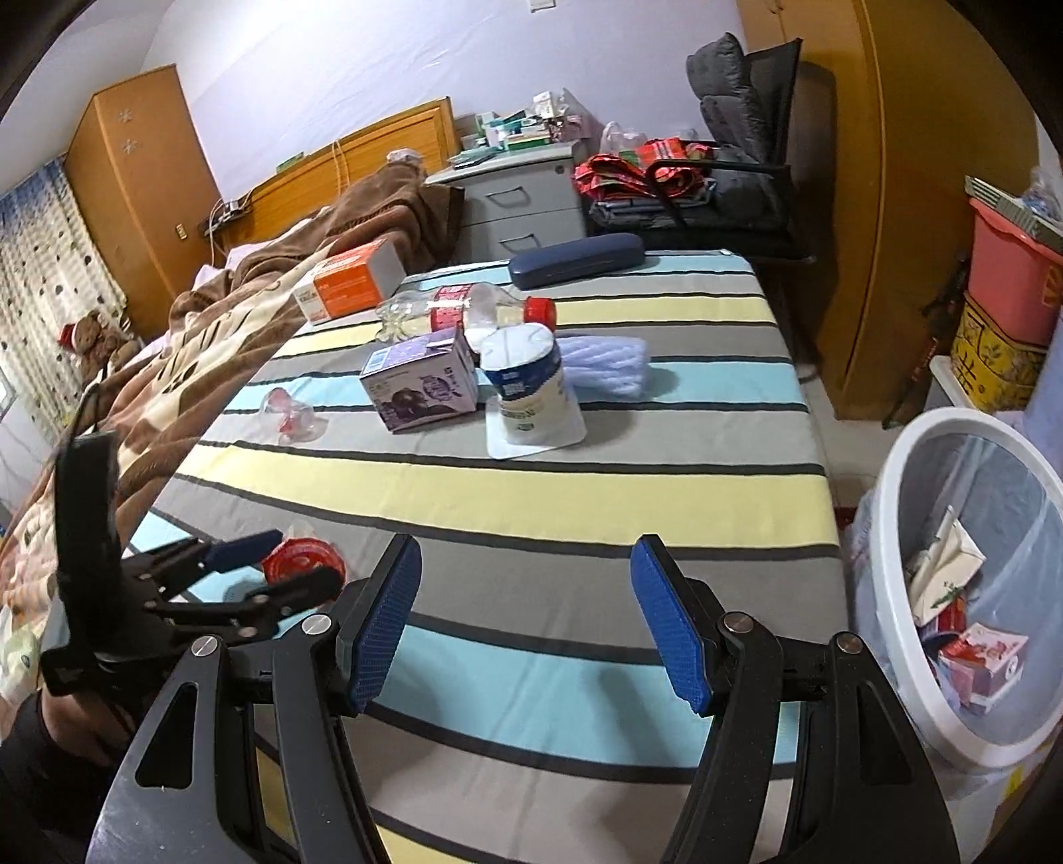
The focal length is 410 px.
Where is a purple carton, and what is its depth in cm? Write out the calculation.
Location: (426, 382)
Edges: (409, 341), (431, 423)
Apparent span = sqrt((431 - 409)**2 + (423 - 341)**2) = 85 px
Real span ~ 6.0 cm
Depth = focal length * real span / apparent span = 410 * 6.0 / 85 = 28.9 cm
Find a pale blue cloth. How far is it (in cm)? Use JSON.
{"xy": [610, 366], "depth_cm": 25.3}
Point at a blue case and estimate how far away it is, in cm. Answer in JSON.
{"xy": [574, 260], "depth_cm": 39.2}
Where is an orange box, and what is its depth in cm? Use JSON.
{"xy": [349, 282], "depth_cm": 45.1}
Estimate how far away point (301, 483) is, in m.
0.28
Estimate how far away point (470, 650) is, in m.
0.17
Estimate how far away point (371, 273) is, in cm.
44.5
